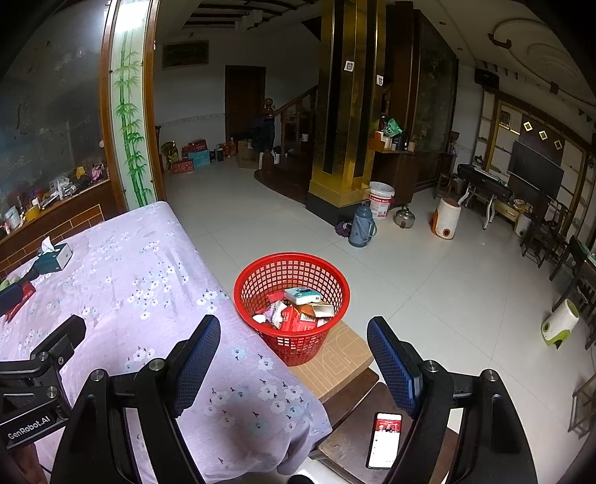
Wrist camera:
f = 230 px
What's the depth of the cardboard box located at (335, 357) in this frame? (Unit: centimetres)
48.3 centimetres
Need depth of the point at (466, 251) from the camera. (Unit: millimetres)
1966 millimetres
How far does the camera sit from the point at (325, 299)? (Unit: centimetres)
49.1 centimetres
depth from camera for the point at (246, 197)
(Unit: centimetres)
268.6 centimetres
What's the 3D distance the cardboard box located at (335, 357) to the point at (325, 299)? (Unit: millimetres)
141 millimetres
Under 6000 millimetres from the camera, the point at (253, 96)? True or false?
True
